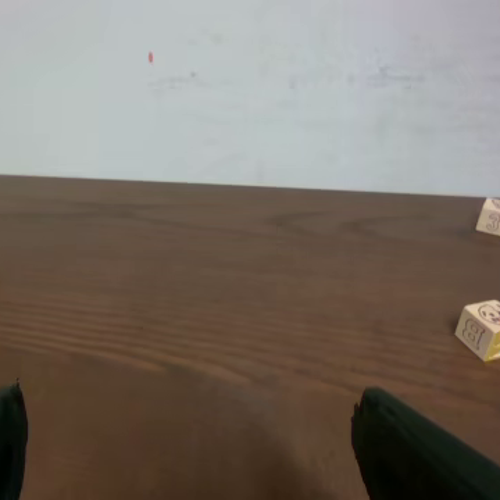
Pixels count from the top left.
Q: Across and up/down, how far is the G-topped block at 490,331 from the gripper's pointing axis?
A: Right 21.0 cm; down 11.5 cm
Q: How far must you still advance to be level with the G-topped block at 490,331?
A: About 18.6 cm
